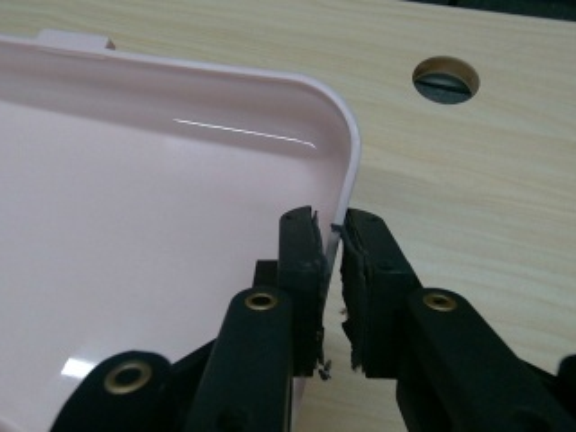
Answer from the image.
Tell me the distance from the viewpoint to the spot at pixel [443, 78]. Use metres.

0.304 metres.

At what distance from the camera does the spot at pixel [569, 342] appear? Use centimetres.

20.9 centimetres.

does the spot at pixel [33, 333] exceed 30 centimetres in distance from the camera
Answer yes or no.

No.

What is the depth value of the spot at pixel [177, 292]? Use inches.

6.7 inches.

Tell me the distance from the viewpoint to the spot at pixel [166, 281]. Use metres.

0.173 metres.

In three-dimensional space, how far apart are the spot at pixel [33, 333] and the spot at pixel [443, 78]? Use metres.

0.314 metres.

